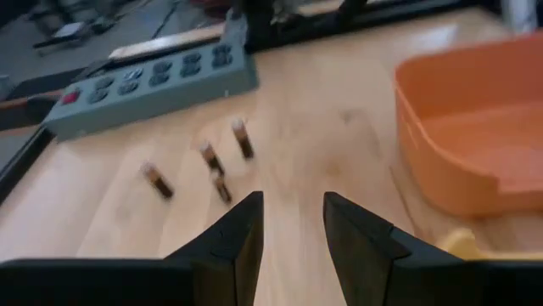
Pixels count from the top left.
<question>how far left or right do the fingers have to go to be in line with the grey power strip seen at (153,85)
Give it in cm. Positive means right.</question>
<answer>-19.7</answer>
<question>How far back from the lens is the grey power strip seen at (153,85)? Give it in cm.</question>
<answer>42.5</answer>
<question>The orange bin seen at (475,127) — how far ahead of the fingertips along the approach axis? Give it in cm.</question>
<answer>18.3</answer>
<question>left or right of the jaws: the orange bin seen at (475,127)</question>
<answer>right</answer>
